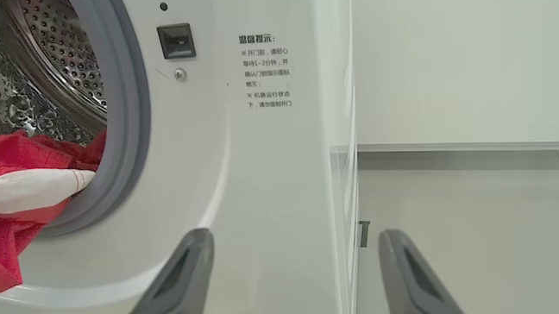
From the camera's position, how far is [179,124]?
0.29 metres

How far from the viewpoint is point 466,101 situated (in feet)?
2.70

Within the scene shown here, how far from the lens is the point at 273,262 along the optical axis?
32.1cm

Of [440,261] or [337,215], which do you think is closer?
[337,215]

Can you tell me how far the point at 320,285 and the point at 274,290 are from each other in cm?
3.9

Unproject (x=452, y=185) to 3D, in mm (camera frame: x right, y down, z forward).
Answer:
(354, 59, 870)

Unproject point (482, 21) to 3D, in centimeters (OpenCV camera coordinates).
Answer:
(34.4, -22.6, 76.3)

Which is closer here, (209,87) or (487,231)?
(209,87)

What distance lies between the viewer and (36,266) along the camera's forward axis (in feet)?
1.25

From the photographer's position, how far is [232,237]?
314mm

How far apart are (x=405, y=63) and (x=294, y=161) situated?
0.60m

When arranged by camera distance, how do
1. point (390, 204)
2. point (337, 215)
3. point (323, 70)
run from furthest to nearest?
point (390, 204) > point (337, 215) > point (323, 70)

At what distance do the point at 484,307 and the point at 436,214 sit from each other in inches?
9.44

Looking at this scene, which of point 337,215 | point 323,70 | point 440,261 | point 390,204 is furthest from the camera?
point 390,204

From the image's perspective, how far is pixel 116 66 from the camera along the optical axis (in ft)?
0.91

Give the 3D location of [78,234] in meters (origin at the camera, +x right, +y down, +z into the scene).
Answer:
(-0.175, 0.066, 0.357)

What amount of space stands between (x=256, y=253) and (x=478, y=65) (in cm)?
64.7

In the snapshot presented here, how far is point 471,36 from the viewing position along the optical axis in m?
0.78

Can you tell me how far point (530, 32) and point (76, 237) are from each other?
774 mm

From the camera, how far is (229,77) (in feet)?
0.85

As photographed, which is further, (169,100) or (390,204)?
(390,204)

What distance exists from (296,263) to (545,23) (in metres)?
0.68

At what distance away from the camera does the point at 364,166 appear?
983 mm
